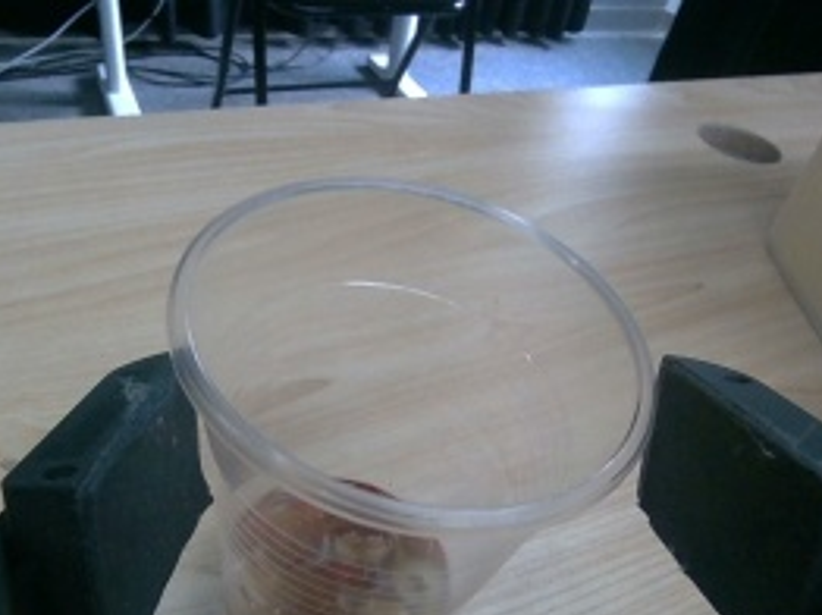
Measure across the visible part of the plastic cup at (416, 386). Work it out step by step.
Real span ≈ 7.5 cm
Edge pixels: (374, 183), (462, 601)
Span in the image = sqrt((462 - 374)^2 + (601 - 183)^2) = 427 px
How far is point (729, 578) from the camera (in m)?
0.08
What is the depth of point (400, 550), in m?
0.08
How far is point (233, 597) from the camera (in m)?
0.14
